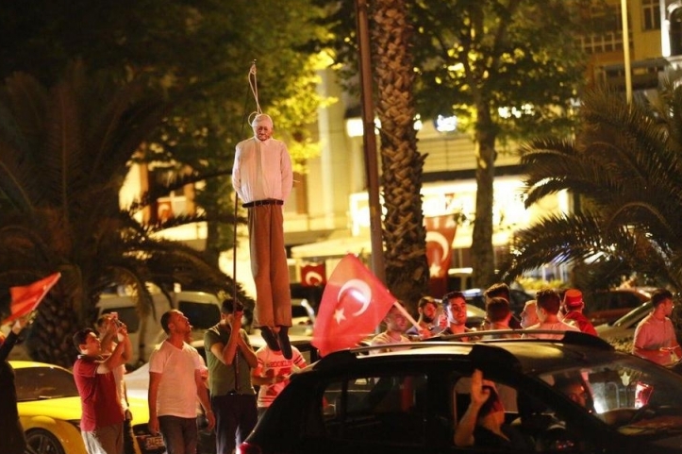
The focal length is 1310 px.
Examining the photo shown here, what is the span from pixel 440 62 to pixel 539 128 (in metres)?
3.18

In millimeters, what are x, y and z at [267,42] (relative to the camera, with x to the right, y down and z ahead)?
(-1884, -4734, 33512)

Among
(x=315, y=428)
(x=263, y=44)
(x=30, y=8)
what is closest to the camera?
(x=315, y=428)

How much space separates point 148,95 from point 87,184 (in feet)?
7.47

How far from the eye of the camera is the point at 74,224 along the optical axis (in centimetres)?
1941

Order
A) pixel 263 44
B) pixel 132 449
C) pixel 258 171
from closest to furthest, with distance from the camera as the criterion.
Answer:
pixel 258 171 → pixel 132 449 → pixel 263 44

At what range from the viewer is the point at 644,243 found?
1584 centimetres

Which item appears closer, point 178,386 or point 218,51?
point 178,386

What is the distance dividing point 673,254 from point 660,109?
6.65 ft

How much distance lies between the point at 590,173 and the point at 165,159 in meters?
17.3

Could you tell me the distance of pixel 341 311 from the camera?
11.0m

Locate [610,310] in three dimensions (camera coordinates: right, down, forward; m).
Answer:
(5.72, 1.76, 27.82)

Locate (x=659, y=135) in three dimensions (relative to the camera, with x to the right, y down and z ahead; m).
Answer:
(3.90, -1.12, 16.02)

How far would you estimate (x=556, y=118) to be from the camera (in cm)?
3553

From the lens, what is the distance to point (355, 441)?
7.26m

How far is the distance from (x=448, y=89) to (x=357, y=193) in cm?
1369

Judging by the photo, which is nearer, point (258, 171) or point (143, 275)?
point (258, 171)

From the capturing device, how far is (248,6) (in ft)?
109

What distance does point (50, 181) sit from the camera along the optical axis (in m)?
19.4

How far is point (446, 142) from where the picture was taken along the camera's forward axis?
4827 cm

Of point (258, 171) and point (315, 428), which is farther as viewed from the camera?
point (258, 171)

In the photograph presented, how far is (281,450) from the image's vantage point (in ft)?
24.7

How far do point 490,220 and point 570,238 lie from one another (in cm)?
1914
